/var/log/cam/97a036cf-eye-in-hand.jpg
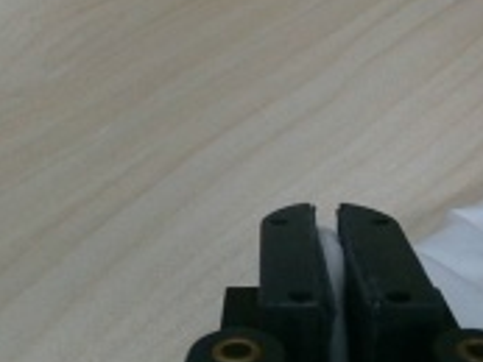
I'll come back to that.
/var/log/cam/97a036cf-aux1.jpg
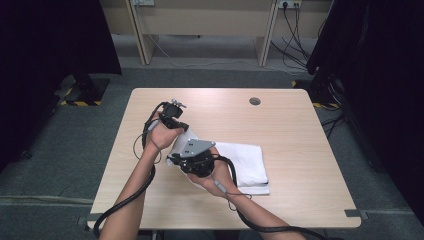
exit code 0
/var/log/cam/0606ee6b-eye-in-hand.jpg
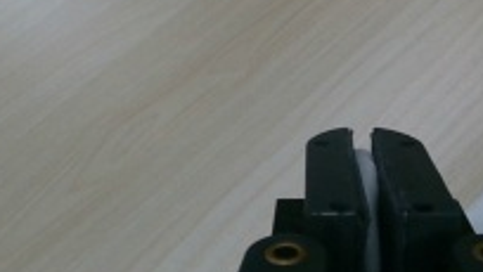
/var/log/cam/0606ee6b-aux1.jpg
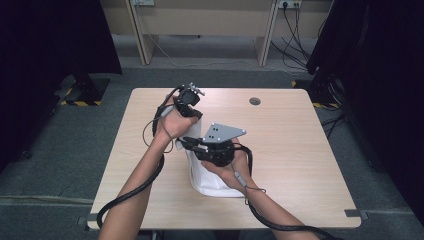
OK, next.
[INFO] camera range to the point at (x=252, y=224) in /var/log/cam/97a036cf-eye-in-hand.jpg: 203 mm
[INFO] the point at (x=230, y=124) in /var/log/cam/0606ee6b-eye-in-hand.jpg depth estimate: 292 mm
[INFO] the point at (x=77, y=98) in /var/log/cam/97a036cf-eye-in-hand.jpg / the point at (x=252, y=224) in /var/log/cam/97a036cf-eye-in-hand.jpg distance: 79 mm
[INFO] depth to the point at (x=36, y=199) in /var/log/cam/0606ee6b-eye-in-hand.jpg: 302 mm
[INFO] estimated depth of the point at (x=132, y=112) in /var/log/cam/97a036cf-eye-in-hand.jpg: 220 mm
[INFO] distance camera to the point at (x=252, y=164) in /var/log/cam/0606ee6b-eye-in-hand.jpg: 281 mm
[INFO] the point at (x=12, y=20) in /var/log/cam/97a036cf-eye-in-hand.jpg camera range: 237 mm
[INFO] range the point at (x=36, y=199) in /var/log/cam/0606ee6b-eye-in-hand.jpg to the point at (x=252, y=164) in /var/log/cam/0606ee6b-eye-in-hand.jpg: 121 mm
